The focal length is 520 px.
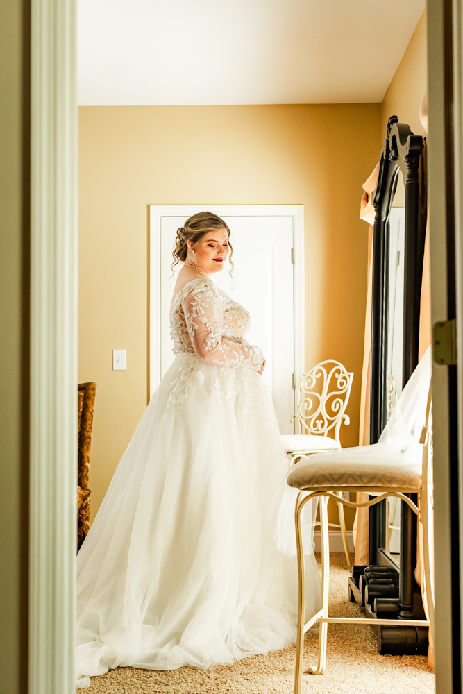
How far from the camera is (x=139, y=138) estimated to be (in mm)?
3492

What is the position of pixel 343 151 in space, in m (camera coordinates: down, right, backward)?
(-1.31, 0.75, -3.48)

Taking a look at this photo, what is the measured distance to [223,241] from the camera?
7.93 ft

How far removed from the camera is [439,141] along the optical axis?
3.09 feet

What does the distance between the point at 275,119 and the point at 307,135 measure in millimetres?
242

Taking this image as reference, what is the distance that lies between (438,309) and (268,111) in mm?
2943

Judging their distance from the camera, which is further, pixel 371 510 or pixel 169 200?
pixel 169 200

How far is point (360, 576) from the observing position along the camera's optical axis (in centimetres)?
232

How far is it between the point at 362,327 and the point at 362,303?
16 cm

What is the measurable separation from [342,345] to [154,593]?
6.71 ft

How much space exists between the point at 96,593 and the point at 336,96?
317 centimetres

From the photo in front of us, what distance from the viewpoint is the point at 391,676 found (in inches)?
68.0

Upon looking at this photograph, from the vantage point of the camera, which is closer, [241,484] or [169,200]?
[241,484]

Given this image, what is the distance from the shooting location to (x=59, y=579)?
90cm

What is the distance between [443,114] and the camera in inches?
36.8

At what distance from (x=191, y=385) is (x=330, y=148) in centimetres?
216

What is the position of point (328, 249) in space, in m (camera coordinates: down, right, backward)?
(-0.65, 0.65, -3.46)

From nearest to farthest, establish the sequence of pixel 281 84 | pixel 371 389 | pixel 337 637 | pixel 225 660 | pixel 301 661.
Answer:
pixel 301 661, pixel 225 660, pixel 337 637, pixel 371 389, pixel 281 84

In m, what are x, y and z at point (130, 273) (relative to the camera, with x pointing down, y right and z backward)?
(-0.49, -0.68, -3.47)

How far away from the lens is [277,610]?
1.95 meters

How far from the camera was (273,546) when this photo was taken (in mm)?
2041

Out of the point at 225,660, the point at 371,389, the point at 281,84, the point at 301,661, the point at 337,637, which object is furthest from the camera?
the point at 281,84

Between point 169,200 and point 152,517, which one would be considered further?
point 169,200
